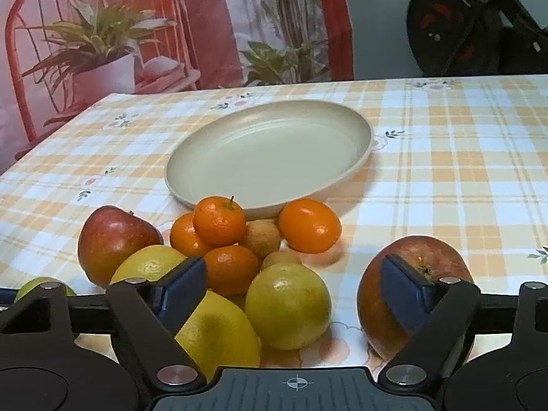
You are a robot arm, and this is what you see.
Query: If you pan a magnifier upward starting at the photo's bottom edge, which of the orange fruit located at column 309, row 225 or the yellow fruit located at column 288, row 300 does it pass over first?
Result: the yellow fruit
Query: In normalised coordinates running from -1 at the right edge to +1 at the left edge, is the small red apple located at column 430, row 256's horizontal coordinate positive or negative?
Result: negative
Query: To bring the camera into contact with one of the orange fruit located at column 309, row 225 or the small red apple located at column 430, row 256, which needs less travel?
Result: the small red apple
